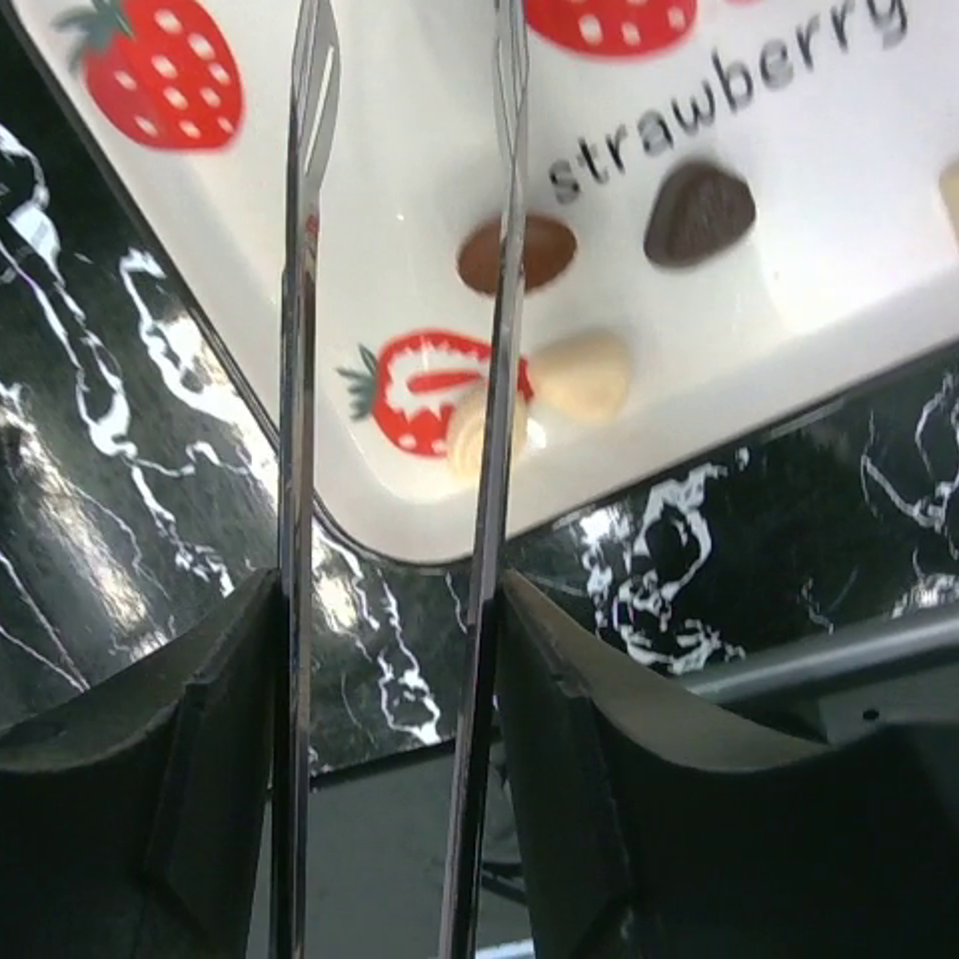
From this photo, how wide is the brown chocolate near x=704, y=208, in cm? 2.8 centimetres or so.
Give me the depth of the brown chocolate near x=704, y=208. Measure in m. 0.236 metres or so.
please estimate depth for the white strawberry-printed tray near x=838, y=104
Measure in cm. Close to 23.1 centimetres.
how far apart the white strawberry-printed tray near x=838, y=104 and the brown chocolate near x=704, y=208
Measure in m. 0.049 metres or so.
